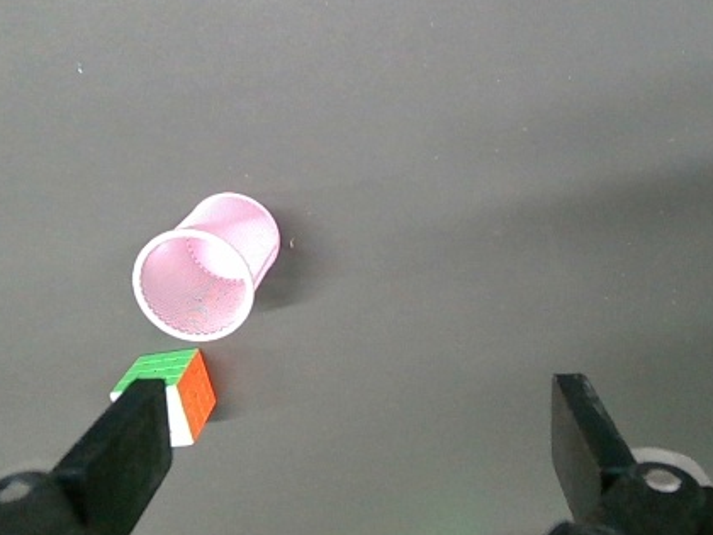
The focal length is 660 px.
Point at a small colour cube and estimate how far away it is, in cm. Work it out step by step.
Pixel: (189, 391)
Opposite edges: (137, 360), (208, 415)
Size in the image = √((208 - 137)² + (415 - 360)²) = 90 px
Real size ≈ 8.3 cm
Depth = focal length · real size / size in the image = 660 · 8.3 / 90 = 60.9 cm
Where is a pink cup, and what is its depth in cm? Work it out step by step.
Pixel: (197, 277)
Opposite edges: (150, 318), (273, 222)
Size in the image = √((273 - 150)² + (318 - 222)²) = 156 px
Real size ≈ 12.8 cm
Depth = focal length · real size / size in the image = 660 · 12.8 / 156 = 54.2 cm
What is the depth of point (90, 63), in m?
0.537
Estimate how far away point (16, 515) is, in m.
0.099
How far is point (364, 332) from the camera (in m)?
0.590
